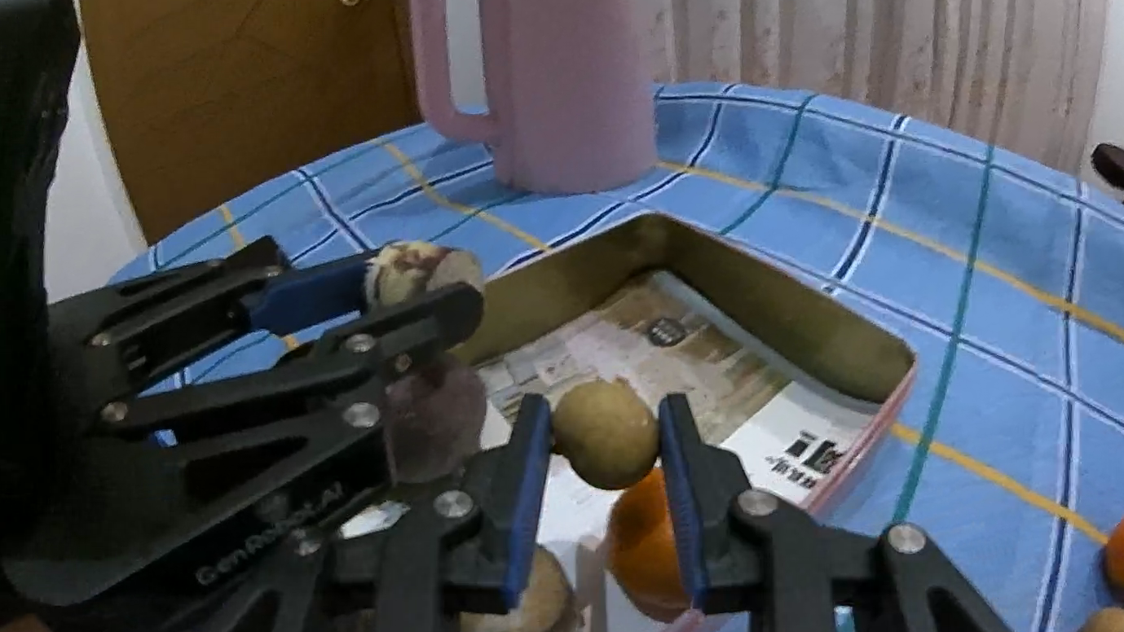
Q: The round brown fruit at (603, 438) stays put while the tray at (742, 297) is moved to it. Is that move closer to the camera or farther from the camera?
A: closer
Q: Is the round brown fruit at (603, 438) too wide to grasp if the fingers open to 40 mm? (yes/no)
A: no
Q: Which way should someone move the tray at (742, 297) so it appears centred left-to-right in the photo, with the camera unchanged?
A: left
Q: Relative to the photo, should the round brown fruit at (603, 438) be pushed down or up so it arrives at the tray at (742, 297)?
A: up
